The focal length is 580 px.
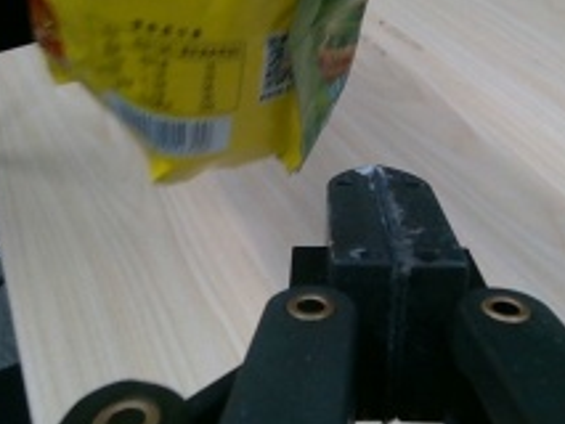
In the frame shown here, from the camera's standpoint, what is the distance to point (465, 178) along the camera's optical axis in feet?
0.995

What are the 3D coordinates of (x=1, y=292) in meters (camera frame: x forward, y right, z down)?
(1.091, -0.510, 0.145)

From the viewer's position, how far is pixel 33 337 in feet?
0.846

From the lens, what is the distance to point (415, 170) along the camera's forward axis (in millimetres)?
311

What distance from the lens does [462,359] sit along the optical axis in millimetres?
68

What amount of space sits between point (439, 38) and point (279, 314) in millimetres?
379

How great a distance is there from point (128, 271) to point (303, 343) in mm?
226

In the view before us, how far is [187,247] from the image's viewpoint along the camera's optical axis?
0.286 meters

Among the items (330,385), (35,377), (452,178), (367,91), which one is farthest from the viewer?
(367,91)

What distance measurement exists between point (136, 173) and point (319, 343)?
0.909ft

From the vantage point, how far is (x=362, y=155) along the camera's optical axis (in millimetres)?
323

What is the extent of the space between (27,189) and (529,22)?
360 mm

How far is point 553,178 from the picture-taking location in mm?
298

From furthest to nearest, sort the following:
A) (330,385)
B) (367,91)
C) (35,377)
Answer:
(367,91) > (35,377) > (330,385)

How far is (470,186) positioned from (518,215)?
1.15 inches

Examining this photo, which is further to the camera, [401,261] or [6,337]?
[6,337]

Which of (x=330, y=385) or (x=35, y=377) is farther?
(x=35, y=377)

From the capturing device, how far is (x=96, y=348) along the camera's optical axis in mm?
251

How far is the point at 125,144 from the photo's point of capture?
0.346 meters

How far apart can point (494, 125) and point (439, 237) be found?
276mm

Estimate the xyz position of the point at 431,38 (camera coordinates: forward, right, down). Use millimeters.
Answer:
(406, 108, -126)

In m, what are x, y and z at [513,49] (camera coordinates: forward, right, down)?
(0.387, 0.161, -0.114)

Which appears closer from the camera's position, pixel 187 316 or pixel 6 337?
pixel 187 316
